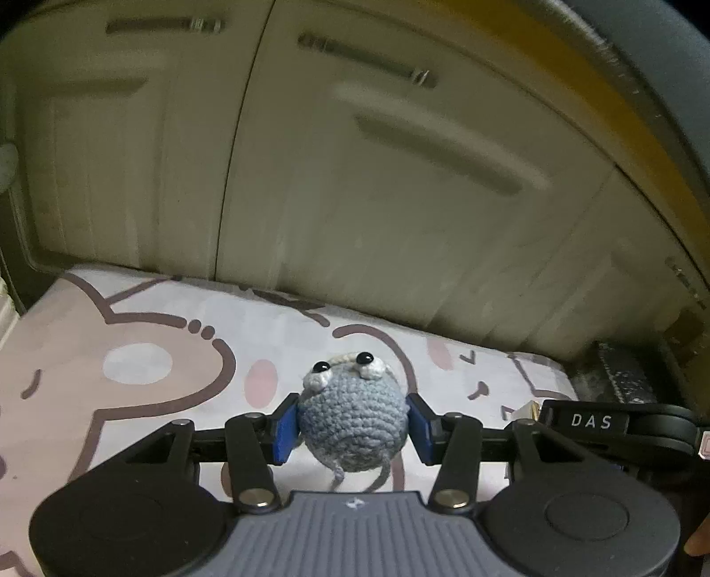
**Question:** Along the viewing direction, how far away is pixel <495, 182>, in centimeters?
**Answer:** 26.2

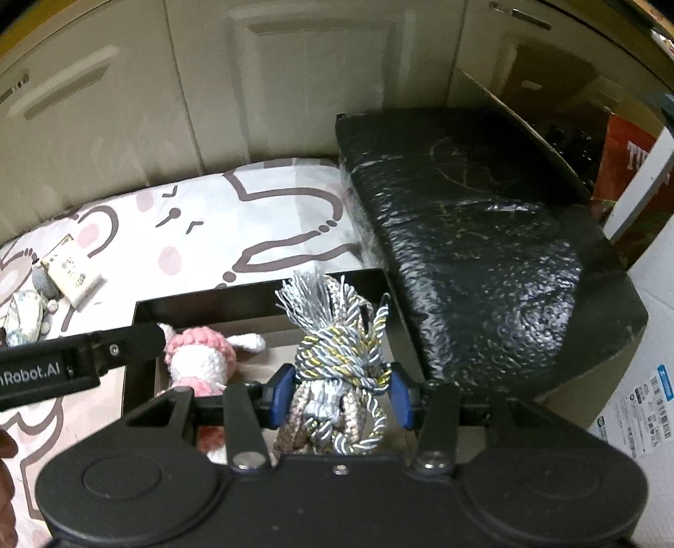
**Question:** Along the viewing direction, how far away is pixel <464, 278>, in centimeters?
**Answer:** 21.5

